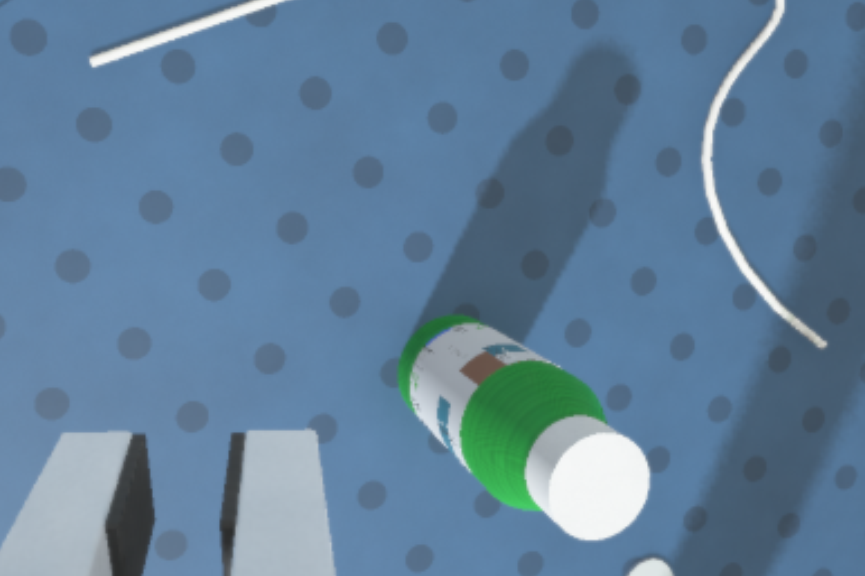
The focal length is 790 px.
how far forward must the claw go to be level with the bottle
Give it in centimeters. Answer in a sentence.
In the gripper's forward direction, the gap from the tips to the bottle measures 10.5 cm.
How far does the hand have to reach forward to get level with point [480, 303]? Give it in centimeters. Answer in a sentence.
Along where the gripper points, the separation between its tips and point [480, 303] is 19.4 cm.
What lateral offset separates the bottle from the gripper's fingertips? Give it in centimeters. Answer in a sentence.
Relative to the jaws, the side-to-side position of the bottle is 7.6 cm right.
Sideways adjustment for point [700, 72]? Give it in centimeters. Answer in a sentence.
In the left-right direction, point [700, 72] is displaced from the claw by 17.5 cm right.
How deep is point [207, 359] relative to the fingertips, in the gripper's pointing direction? Give it in centimeters. Answer in a sentence.
Measured along the approach axis, the fingertips are short of point [207, 359] by 16.9 cm.
After a 52 cm push forward along its pointing axis, is the end effector still shy of point [700, 72]? Write 1 for yes and 0 for no.
0
left/right distance from the fingertips to point [480, 303]
Give it in centimeters. Answer in a sentence.
The side-to-side move that centers the gripper on point [480, 303] is 8.3 cm right.
